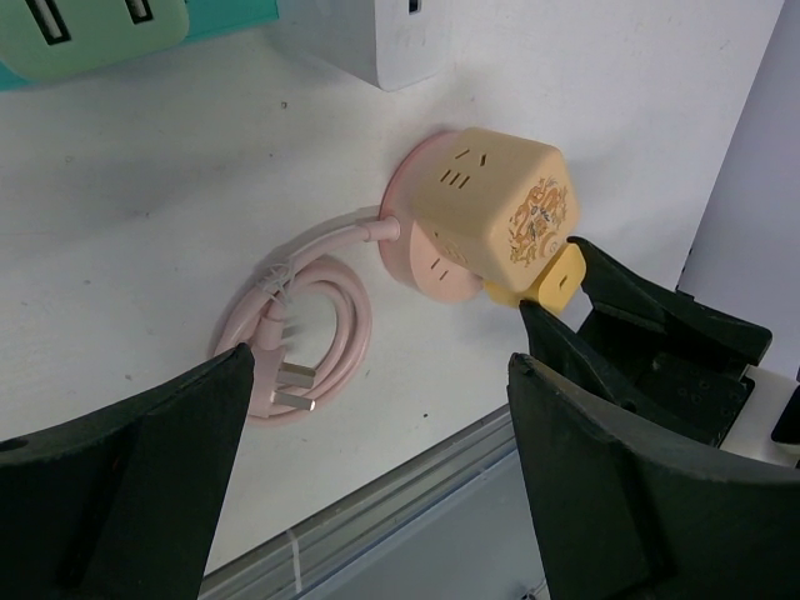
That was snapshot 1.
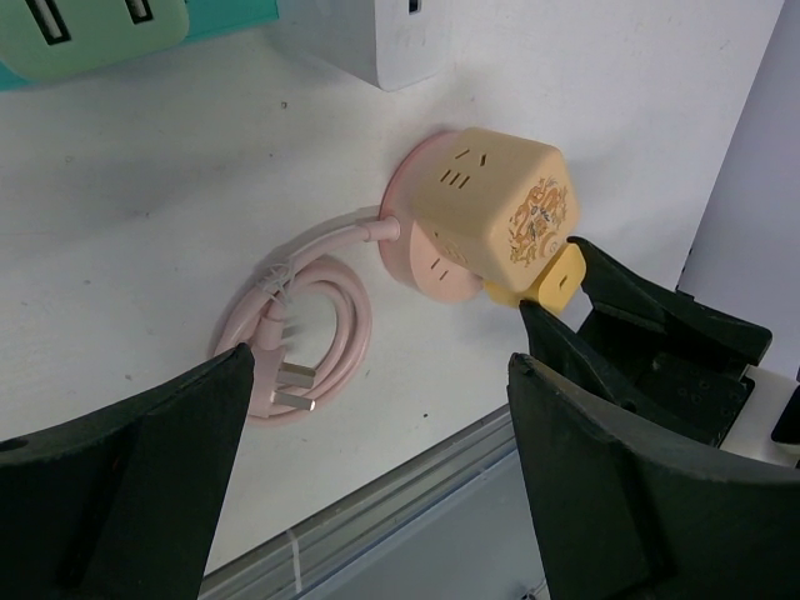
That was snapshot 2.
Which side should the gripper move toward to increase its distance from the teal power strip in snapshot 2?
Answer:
right
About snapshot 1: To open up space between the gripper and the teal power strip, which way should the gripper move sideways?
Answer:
right
